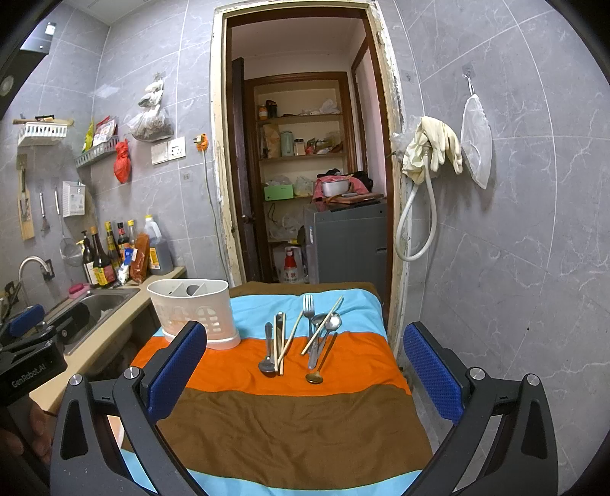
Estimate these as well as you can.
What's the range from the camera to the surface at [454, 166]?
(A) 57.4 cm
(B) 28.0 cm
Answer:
(A) 57.4 cm
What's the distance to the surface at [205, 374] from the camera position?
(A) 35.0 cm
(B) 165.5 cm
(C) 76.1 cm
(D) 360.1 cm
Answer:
(A) 35.0 cm
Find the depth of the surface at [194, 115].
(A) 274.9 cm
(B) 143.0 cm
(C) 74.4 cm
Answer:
(C) 74.4 cm
